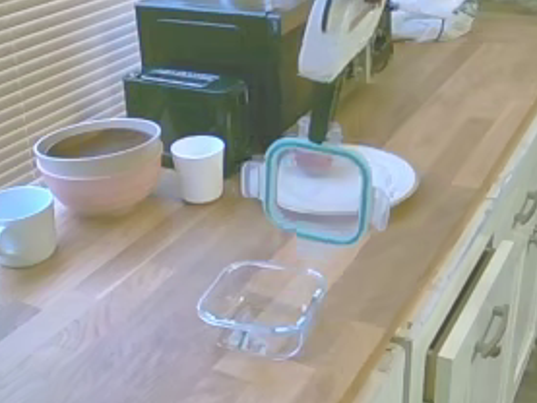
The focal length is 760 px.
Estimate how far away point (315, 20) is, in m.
0.69
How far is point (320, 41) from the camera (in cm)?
69.7
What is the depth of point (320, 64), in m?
0.70
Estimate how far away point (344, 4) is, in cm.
68.9
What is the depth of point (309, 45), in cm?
70.2
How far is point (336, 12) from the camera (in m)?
0.69
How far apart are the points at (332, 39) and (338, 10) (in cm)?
2.6
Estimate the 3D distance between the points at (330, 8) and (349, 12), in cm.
2.3
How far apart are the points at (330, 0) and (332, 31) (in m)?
0.03
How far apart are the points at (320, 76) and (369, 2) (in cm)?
9.8
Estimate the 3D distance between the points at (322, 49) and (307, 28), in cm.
2.4
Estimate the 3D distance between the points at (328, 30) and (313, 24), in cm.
1.5
